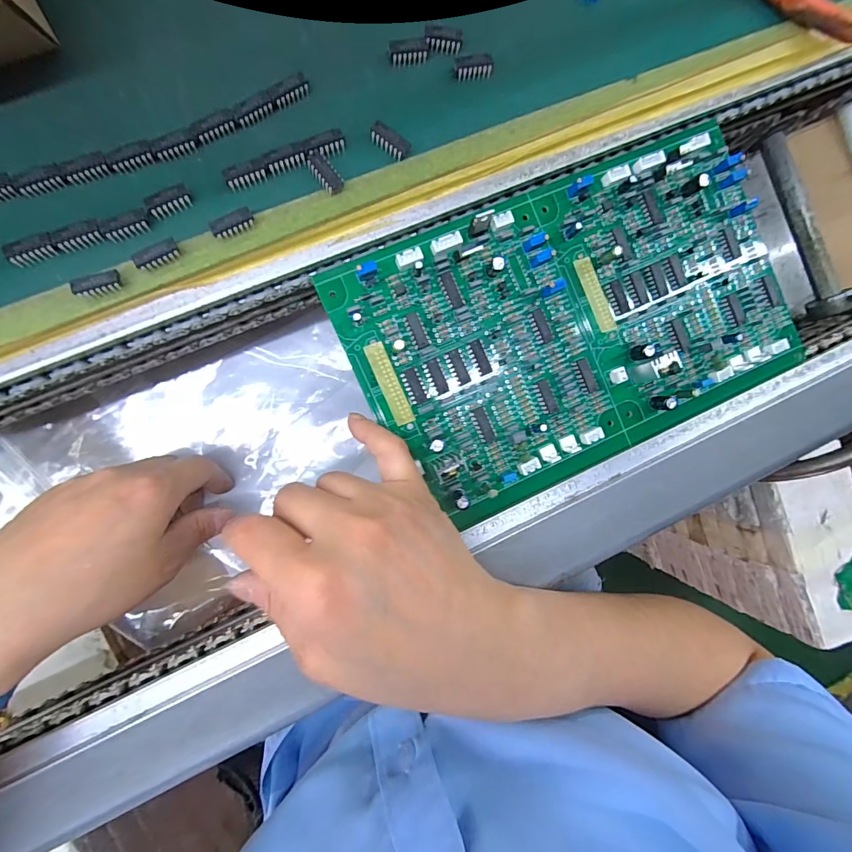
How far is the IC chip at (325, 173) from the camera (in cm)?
19.5
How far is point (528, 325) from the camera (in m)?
0.221
